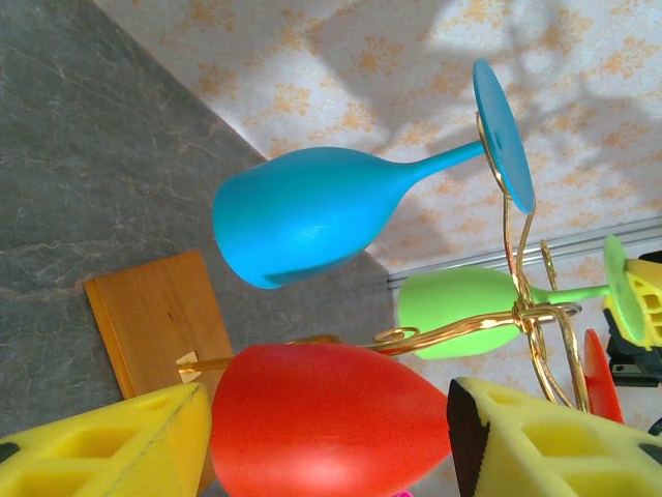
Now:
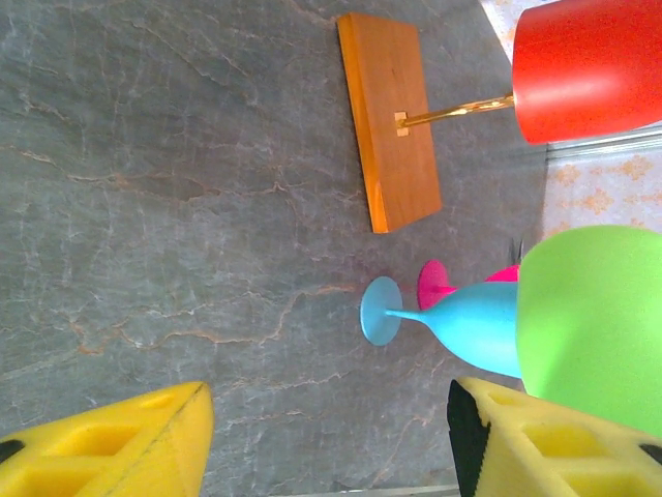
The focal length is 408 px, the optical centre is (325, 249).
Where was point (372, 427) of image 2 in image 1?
out of view
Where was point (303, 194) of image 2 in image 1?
out of view
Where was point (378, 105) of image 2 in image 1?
[149, 365]
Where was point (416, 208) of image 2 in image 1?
hidden
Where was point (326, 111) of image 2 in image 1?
[73, 399]
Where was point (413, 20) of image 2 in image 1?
[202, 232]
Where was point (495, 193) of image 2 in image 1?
hidden
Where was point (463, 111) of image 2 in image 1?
hidden
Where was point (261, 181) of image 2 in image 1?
out of view
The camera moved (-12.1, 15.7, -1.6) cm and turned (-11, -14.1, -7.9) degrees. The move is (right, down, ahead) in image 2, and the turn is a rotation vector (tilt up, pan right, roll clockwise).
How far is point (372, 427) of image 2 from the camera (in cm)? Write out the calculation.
Same point in image 1: out of view, so can't triangulate
Depth ≈ 43.1 cm
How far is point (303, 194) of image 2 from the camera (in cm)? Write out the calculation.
Same point in image 1: out of view, so can't triangulate
Depth ≈ 35.8 cm
